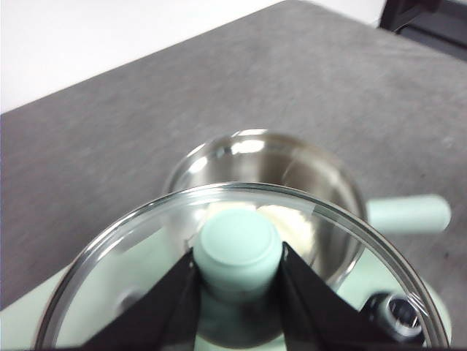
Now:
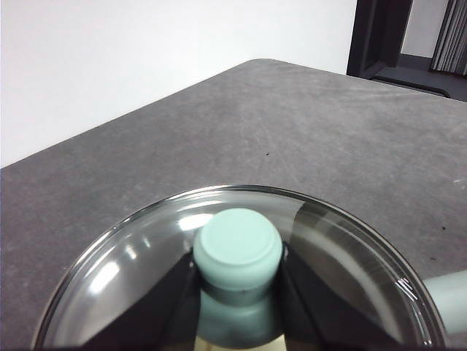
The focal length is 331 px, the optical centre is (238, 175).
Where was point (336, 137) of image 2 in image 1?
[353, 90]
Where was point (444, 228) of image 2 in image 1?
[423, 175]
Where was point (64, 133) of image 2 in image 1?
[119, 60]
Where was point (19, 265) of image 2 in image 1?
[99, 165]
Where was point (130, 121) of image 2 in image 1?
[174, 53]
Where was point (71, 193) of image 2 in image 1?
[131, 114]
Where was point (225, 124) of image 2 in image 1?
[258, 66]
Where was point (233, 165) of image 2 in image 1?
[261, 105]
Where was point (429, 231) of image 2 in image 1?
[410, 176]
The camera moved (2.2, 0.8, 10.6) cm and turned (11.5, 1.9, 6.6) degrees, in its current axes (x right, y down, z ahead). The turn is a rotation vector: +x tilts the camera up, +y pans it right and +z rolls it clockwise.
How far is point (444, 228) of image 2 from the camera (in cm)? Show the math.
Same point in image 1: (423, 175)
Lens distortion: small
With the camera's turn undone = (423, 175) rotated by (-11.5, -1.9, -6.6) degrees = (414, 221)
Parallax in x = 414 - 444 = -30 px
Pixels from centre = 414 - 238 = 176 px
Depth = (focal length * move right - pixels from centre * move ahead) / parallax = (331 * 2.2 - 176 * 10.6) / (-30) = (728.2 - 1865.6) / (-30) = -1137.4 / (-30) = 37.9 cm
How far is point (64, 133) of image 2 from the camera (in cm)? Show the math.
Same point in image 1: (119, 60)
Lens distortion: small
With the camera's turn undone = (119, 60) rotated by (-11.5, -1.9, -6.6) degrees = (104, 144)
Parallax in x = 104 - 64 = 40 px
Pixels from centre = 104 - 238 = -134 px
Depth = (focal length * move right - pixels from centre * move ahead) / parallax = (331 * 2.2 - (-134) * 10.6) / 40 = (728.2 - (-1420.4)) / 40 = 2148.6 / 40 = 53.7 cm
